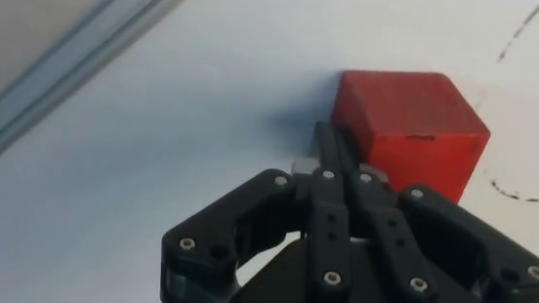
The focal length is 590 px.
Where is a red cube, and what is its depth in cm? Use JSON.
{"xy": [410, 129], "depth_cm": 23.4}
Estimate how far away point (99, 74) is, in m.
0.248
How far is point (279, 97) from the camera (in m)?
0.268
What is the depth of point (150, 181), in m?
0.293
